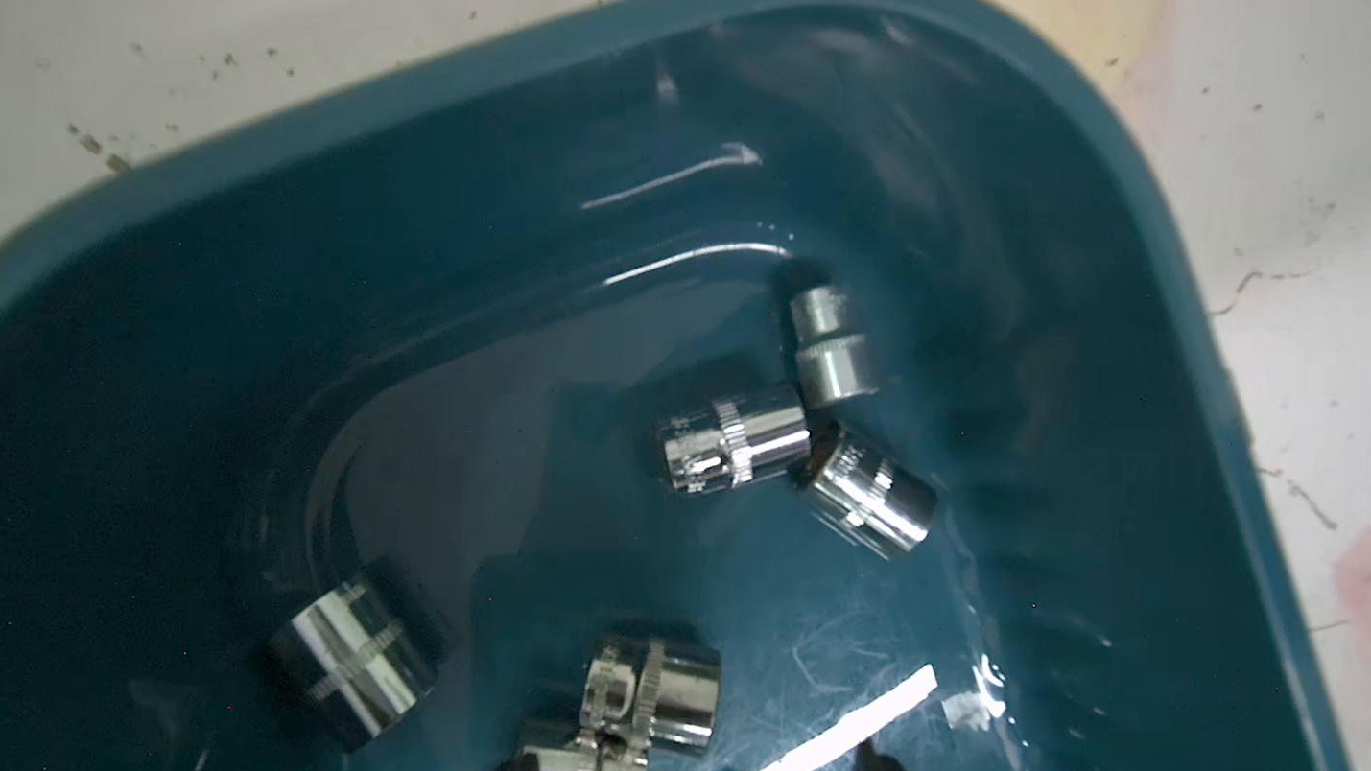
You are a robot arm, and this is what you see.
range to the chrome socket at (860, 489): 0.133 m.
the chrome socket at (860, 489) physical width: 0.018 m.
